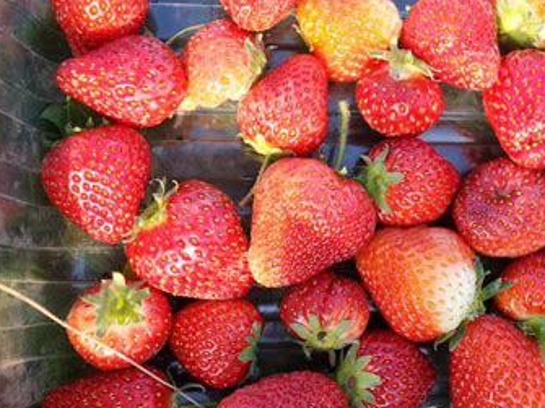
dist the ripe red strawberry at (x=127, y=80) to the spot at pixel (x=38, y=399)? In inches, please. 4.2 in
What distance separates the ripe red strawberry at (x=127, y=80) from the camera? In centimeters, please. 35.5 cm
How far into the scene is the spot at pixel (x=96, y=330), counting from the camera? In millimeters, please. 352 mm
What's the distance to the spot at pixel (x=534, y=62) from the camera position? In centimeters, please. 36.9 cm
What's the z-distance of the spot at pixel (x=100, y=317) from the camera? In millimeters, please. 350 mm
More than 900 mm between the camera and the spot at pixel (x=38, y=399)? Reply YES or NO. NO
